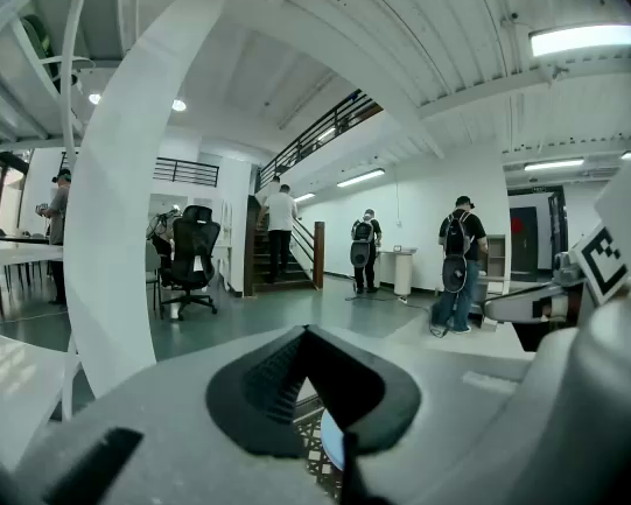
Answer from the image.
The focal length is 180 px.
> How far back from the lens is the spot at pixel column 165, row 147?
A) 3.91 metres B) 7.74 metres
A) 3.91 metres
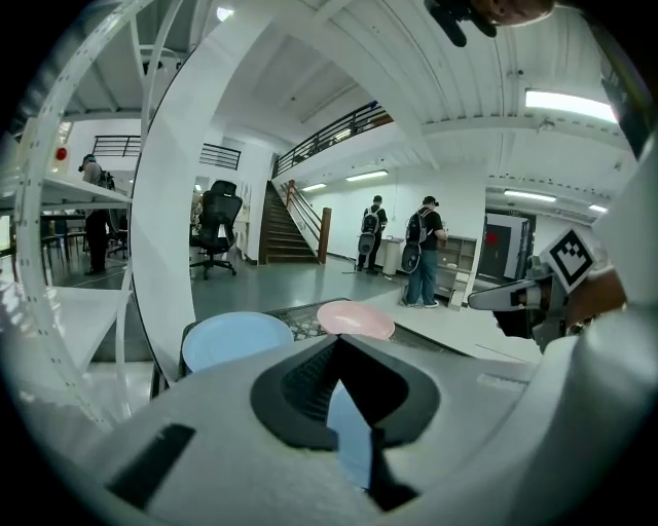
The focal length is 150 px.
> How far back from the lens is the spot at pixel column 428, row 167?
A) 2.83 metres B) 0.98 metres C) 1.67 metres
A) 2.83 metres
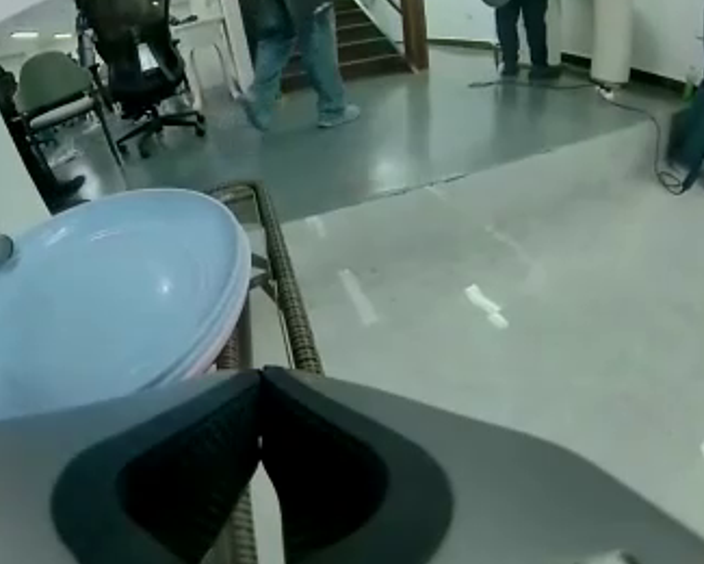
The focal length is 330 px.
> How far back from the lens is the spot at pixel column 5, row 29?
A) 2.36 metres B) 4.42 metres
A) 2.36 metres
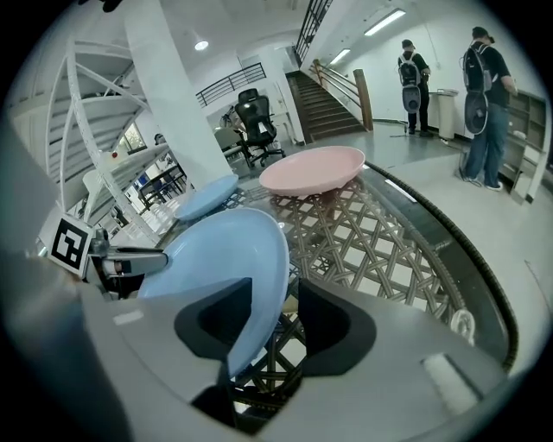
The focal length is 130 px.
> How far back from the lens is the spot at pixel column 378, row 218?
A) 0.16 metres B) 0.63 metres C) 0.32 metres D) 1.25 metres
A) 0.16 metres
